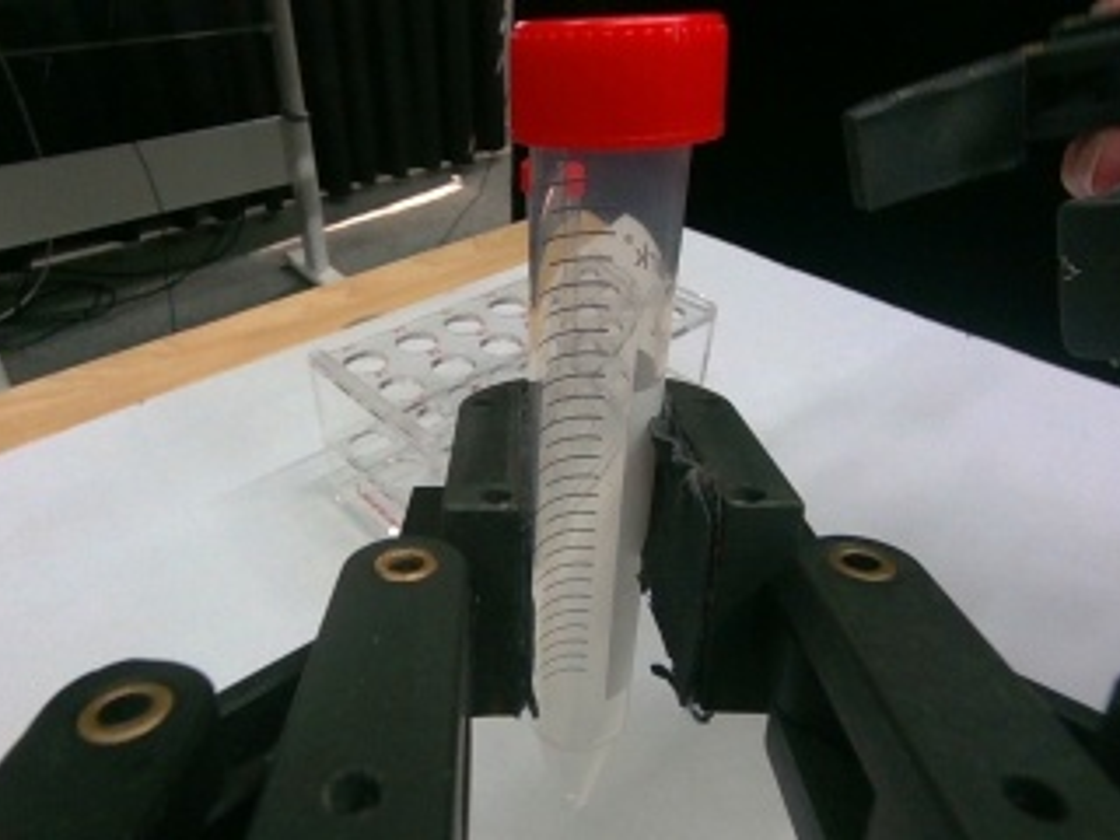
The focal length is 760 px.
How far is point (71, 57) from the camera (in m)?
1.673
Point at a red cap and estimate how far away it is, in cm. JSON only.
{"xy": [617, 78], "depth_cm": 6.3}
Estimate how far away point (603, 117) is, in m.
0.064
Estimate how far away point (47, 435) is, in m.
0.401
